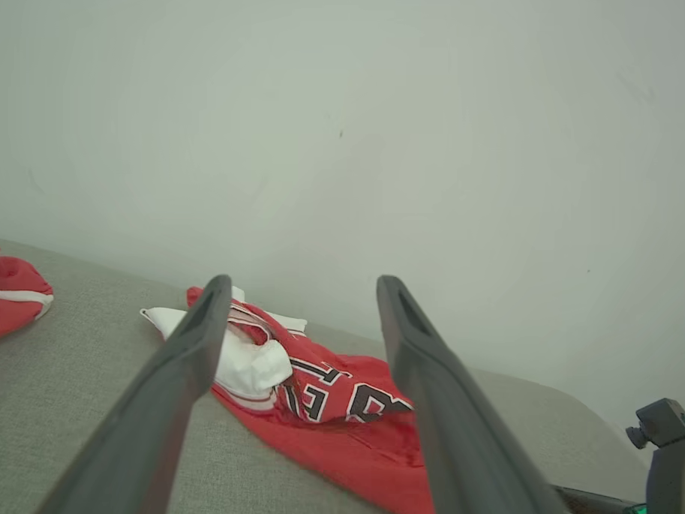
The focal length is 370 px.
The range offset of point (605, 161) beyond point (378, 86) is 13.8 centimetres.
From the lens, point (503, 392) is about 55.6 centimetres away.
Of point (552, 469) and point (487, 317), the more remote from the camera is point (487, 317).
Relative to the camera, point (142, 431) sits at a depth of 5.7 centimetres.
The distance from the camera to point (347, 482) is 27.6 centimetres.
